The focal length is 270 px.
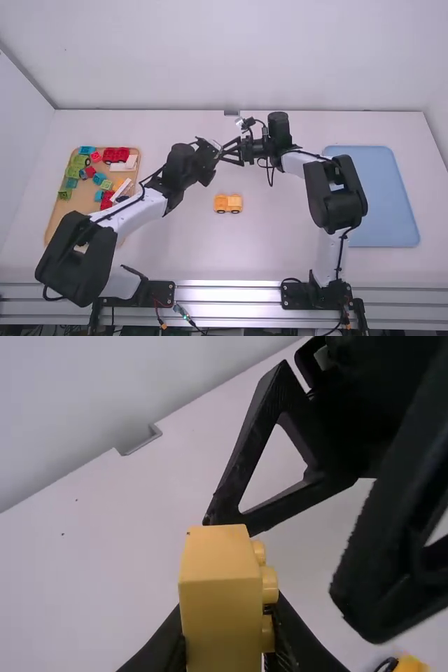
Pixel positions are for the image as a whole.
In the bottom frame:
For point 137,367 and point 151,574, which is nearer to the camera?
point 151,574

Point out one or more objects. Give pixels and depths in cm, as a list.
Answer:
- yellow block [221, 596]: 6.0 cm

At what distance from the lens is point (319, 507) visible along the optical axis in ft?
0.96

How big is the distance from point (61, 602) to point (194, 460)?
0.702 feet

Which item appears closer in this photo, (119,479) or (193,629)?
(193,629)

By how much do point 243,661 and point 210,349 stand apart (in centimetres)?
44.2

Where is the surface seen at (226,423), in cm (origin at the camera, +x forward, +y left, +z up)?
(38.6, 0.5, 11.8)

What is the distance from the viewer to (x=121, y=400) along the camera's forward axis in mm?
374

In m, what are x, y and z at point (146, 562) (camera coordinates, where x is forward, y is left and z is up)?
(0.282, 0.086, -0.058)

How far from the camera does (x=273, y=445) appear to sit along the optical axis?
0.35 metres

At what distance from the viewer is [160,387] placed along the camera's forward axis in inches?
15.67

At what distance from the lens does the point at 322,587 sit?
9.75 inches

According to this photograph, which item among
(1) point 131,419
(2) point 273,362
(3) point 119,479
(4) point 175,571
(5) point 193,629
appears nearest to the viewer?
(5) point 193,629

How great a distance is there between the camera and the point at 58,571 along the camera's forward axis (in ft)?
0.94

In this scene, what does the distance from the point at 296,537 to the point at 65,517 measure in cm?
27.2

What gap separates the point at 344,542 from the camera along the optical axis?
0.27 m

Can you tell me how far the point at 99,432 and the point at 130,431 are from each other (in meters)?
0.05

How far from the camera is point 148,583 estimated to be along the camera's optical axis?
269mm
